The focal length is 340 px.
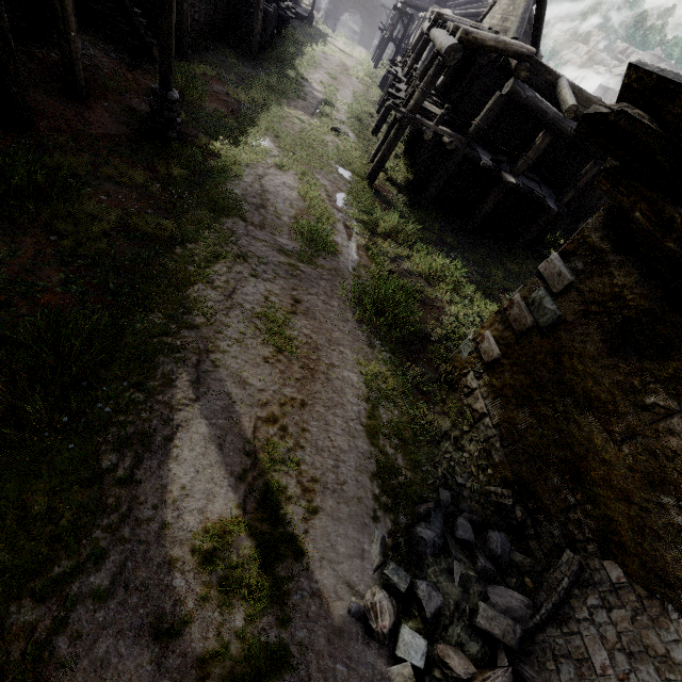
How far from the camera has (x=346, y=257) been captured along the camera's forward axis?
29.1 ft

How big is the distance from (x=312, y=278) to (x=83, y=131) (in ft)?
21.6

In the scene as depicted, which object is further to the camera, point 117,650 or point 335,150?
point 335,150

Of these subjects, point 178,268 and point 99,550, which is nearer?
point 99,550

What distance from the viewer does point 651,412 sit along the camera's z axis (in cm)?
400

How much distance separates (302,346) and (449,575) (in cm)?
393

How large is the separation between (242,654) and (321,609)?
2.68 ft

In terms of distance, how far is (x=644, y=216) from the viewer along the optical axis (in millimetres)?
4125

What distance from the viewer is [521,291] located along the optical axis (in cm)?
612

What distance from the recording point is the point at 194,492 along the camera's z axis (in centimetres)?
379

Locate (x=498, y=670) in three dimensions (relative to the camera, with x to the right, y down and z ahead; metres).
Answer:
(1.58, 3.32, 3.43)

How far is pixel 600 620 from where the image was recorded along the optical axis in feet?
12.2

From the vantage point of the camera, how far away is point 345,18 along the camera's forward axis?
60.4 m

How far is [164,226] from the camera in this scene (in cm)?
688

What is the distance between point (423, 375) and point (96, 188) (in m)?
7.38

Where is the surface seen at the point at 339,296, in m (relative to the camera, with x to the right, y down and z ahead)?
(-0.04, -0.98, 7.56)

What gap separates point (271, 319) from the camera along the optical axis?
6.18m

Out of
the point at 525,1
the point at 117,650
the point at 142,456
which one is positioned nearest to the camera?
the point at 117,650

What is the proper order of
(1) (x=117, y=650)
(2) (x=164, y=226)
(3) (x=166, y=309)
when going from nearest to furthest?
(1) (x=117, y=650) → (3) (x=166, y=309) → (2) (x=164, y=226)

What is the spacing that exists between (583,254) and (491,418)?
3.05 meters

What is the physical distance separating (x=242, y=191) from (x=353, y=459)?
25.1 feet

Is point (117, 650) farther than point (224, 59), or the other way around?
point (224, 59)

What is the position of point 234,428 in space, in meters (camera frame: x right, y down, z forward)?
(-1.40, 1.16, 4.50)
